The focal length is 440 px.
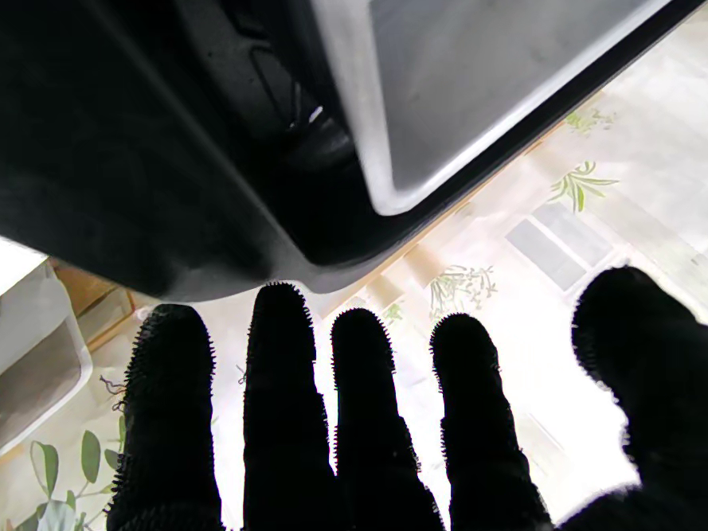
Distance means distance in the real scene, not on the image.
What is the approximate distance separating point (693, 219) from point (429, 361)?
355 mm

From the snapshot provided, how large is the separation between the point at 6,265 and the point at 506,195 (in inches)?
20.13

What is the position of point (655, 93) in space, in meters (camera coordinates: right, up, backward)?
(0.417, 0.239, -0.569)

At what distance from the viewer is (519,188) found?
1.747ft

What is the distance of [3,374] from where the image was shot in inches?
24.24

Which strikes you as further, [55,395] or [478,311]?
[55,395]

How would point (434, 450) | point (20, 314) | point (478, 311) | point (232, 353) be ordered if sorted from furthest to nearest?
point (20, 314) → point (232, 353) → point (478, 311) → point (434, 450)

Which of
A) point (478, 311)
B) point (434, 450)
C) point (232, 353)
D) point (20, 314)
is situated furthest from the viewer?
point (20, 314)

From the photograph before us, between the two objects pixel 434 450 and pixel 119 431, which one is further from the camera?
pixel 119 431

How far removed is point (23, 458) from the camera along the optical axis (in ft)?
1.862

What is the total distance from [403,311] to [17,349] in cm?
51.6

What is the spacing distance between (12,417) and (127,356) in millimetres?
166

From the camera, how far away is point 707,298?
0.441 m

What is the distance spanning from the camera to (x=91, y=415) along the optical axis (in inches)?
22.22

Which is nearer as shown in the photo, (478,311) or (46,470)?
(478,311)

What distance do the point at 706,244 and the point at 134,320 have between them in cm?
71.1

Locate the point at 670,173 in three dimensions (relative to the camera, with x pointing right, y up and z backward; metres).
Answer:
(0.395, 0.116, -0.509)

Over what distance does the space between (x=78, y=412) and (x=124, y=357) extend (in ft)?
0.277

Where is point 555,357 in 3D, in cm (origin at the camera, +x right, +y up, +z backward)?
(21.9, -10.0, -45.3)

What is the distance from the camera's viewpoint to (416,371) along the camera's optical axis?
48.3 cm

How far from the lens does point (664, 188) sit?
19.74 inches

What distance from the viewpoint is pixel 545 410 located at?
1.435 ft

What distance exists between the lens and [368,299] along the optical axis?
52.8 cm
